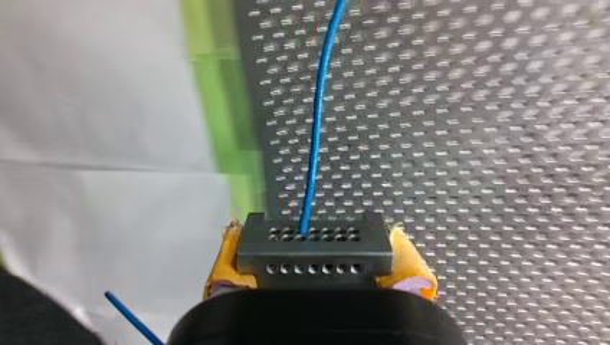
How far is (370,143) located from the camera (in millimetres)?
411

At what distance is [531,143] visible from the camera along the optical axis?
37.6 centimetres

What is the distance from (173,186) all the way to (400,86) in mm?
272

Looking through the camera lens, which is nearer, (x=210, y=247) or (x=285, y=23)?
(x=285, y=23)

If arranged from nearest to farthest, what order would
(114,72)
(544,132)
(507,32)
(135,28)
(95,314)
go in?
(507,32) → (544,132) → (135,28) → (114,72) → (95,314)

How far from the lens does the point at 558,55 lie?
1.119 feet

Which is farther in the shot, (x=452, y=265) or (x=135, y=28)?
(x=452, y=265)

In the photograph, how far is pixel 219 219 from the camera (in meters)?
0.495

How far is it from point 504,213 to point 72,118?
18.40 inches

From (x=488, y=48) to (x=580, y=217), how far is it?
0.178 meters

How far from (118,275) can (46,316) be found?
5.93 inches

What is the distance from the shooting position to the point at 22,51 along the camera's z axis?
46.6cm

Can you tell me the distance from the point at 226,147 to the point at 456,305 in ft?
0.977

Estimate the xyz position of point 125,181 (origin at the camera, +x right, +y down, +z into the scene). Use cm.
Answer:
(-21.1, -0.3, 50.6)

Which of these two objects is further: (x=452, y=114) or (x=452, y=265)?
(x=452, y=265)

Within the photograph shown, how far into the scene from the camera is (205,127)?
0.447 meters

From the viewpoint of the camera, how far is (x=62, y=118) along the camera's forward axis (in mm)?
494

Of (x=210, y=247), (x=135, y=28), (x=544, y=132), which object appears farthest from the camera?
(x=210, y=247)

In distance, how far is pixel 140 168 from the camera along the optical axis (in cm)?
49.1

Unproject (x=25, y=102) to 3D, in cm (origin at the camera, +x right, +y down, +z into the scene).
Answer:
(-32.4, -9.4, 49.9)

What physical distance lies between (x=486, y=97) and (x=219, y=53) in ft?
0.799

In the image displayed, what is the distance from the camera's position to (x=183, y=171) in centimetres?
47.8

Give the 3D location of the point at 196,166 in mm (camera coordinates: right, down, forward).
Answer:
(-120, -20, 470)
